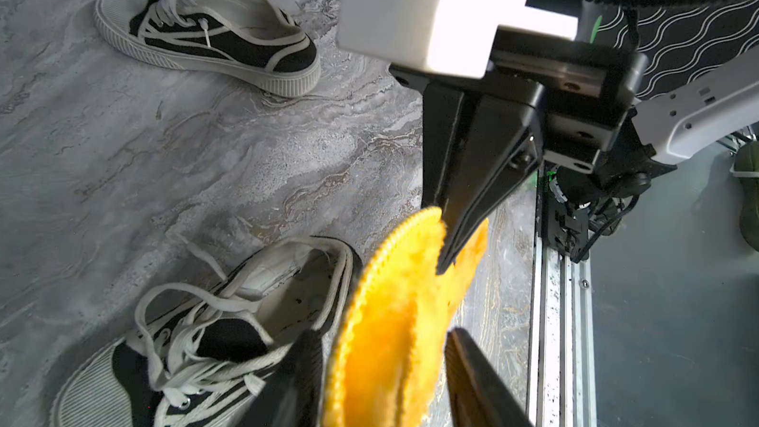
In the wrist view, the vertical jog that puts the tool tip in line with the shoe at (x=202, y=23) is 64 mm up.
With the gripper as reference, the shoe at (x=202, y=23) sits to the left.
Projected onto the approach axis, the distance from the fingertips to the shoe at (x=202, y=23) comes to 274 mm.
